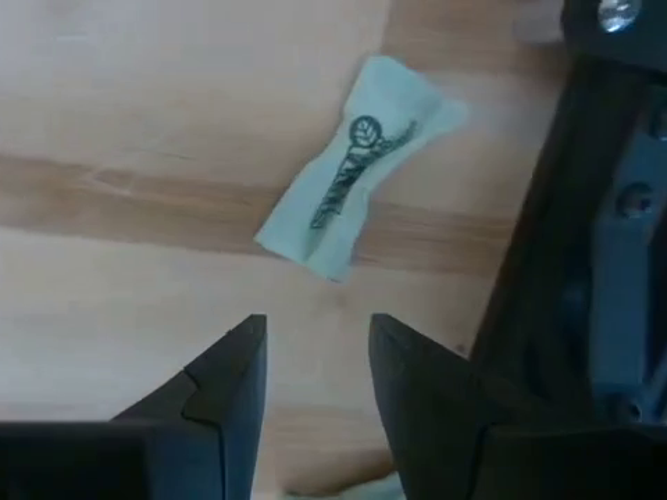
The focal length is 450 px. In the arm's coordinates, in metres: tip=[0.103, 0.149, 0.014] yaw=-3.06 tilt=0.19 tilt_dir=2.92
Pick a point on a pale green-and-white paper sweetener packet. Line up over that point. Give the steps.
Pale green-and-white paper sweetener packet: at (400, 113)
Going straight down, the gripper lands at: (294, 274)
Offset right in the picture ≈ 0.028 m
Offset up in the picture ≈ 0.047 m
Picture right, in the arm's axes = (cos(yaw), sin(yaw)) = (cos(-3.06), sin(-3.06)) = (-0.997, -0.082)
Picture up, in the arm's axes = (-sin(yaw), cos(yaw)) = (0.082, -0.997)
Move = offset right × picture right + offset up × picture up = 0.028 × (-0.997, -0.082) + 0.047 × (0.082, -0.997) = (-0.024, -0.049) m
Goal = tip + move = (0.103, 0.149) + (-0.024, -0.049) = (0.079, 0.100) m
Distance to move = √((-0.024)² + (-0.049)²) = 0.055 m
Already lined up (within 0.02 m)? 0.055 ≥ 0.02, so no
